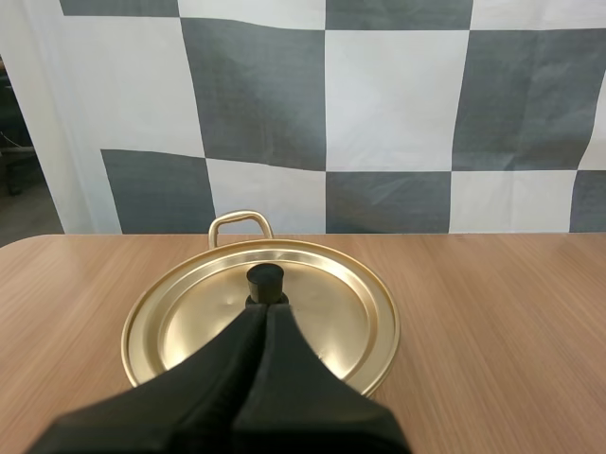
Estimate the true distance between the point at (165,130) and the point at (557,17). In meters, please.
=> 0.465m
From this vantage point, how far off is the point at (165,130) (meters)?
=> 0.463m
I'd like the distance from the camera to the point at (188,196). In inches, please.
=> 20.0in
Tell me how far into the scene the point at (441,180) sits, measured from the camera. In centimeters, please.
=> 45.4cm
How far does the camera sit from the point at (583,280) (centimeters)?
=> 37.8cm
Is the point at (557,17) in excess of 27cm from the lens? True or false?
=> true
